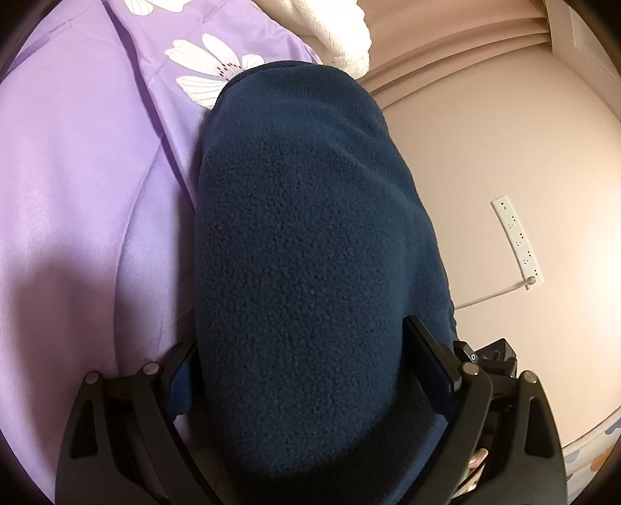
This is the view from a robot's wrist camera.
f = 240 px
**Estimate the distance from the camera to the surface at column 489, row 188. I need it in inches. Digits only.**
31.1

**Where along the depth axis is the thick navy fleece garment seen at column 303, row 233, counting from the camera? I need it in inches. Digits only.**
3.1

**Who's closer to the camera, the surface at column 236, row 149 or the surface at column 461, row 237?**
surface at column 236, row 149

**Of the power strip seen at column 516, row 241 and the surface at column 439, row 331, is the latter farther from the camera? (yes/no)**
No

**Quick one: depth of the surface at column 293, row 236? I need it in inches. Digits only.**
3.1

